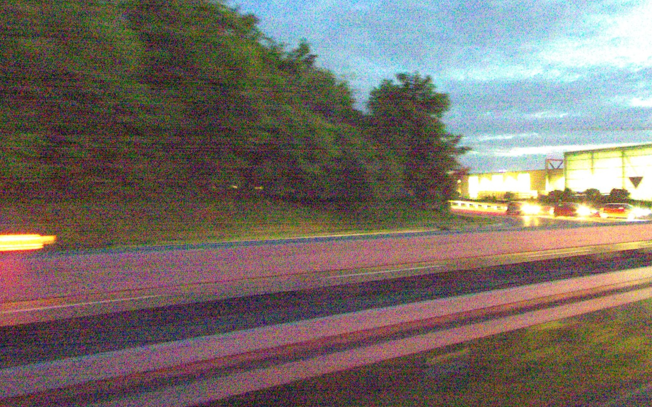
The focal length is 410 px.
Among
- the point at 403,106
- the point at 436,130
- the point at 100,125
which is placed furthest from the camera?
the point at 436,130

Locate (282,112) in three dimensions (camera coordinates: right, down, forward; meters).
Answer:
(-2.27, -4.67, 21.98)

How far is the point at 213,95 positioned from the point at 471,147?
19.6 meters

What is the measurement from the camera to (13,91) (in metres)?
18.0

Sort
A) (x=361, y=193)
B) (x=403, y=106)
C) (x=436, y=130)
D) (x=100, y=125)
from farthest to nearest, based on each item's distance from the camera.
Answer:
(x=436, y=130)
(x=403, y=106)
(x=361, y=193)
(x=100, y=125)

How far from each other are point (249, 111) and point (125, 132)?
531 cm

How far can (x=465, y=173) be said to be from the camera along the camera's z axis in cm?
3027

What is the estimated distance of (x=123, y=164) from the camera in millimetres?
17211

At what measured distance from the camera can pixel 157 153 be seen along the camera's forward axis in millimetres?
18491

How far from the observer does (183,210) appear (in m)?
18.7

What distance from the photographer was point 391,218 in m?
24.8

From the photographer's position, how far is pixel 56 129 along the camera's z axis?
16.7 meters

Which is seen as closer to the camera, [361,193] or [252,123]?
[252,123]

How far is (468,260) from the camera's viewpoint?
322 centimetres

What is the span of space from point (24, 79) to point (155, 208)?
21.0 ft

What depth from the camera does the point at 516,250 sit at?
3323 mm

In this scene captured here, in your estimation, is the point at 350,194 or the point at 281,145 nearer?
the point at 281,145

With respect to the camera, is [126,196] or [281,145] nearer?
[126,196]

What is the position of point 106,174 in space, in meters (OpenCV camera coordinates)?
(-8.97, -1.17, 17.53)

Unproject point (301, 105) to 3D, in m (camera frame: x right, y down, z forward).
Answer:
(-1.41, -5.74, 24.95)

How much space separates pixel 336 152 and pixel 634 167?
76850mm

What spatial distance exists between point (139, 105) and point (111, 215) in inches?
185

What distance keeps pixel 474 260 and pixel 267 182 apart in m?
18.6
